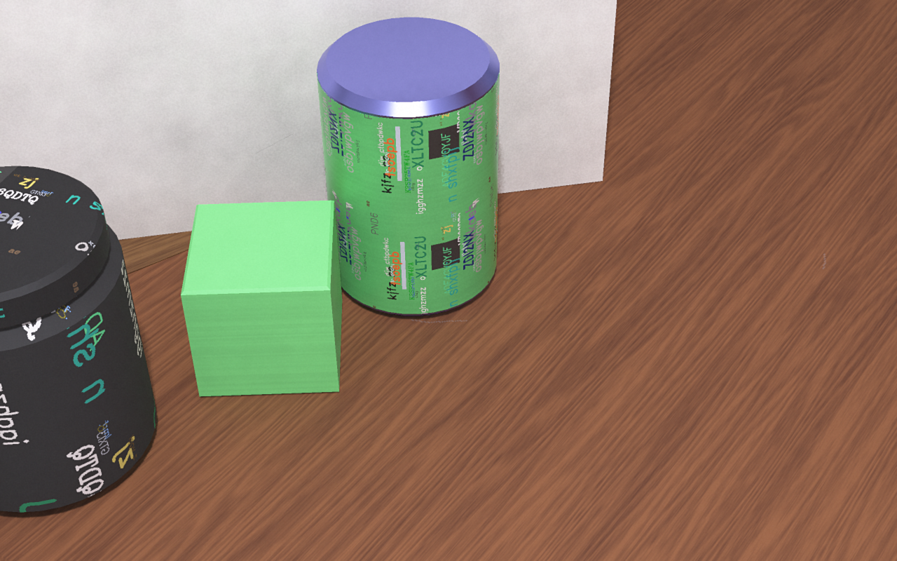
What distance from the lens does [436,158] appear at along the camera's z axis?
0.527m

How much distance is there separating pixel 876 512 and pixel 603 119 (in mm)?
229

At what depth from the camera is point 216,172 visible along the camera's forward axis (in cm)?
61.3

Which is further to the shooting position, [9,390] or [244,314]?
[244,314]

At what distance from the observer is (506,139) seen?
63.2 cm

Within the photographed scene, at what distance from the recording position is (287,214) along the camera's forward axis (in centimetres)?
54.6

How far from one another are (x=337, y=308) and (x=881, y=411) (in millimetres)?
224

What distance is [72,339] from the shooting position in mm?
456

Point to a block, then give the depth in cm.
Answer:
[264, 298], 51.3 cm

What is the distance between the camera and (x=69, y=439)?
478 mm

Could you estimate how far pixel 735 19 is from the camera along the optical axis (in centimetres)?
77.9

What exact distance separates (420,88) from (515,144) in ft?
0.401

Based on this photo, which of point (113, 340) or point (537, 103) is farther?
point (537, 103)

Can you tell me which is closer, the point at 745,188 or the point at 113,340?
the point at 113,340

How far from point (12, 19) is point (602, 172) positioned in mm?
281

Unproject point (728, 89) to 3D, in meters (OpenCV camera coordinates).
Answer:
(0.151, -0.103, 0.722)

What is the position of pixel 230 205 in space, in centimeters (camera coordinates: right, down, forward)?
(-9.0, -3.1, 55.2)

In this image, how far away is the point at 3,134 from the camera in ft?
1.902
